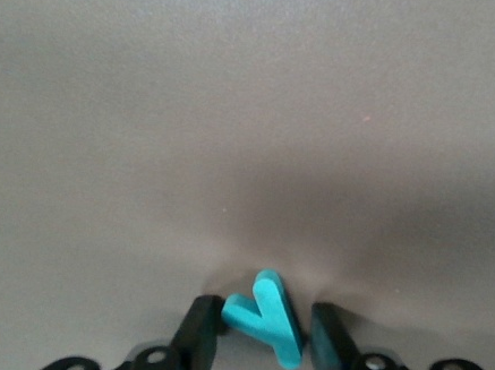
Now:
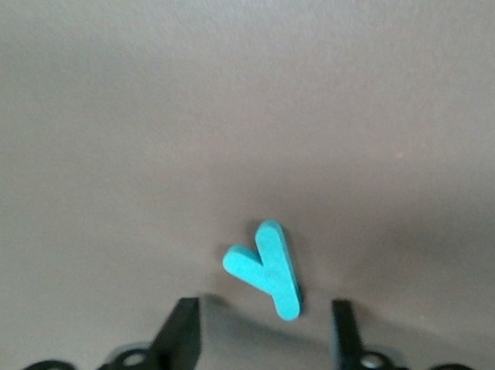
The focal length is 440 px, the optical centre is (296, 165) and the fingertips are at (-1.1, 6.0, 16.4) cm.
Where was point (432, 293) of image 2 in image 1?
[428, 289]
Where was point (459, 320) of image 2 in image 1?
[457, 315]
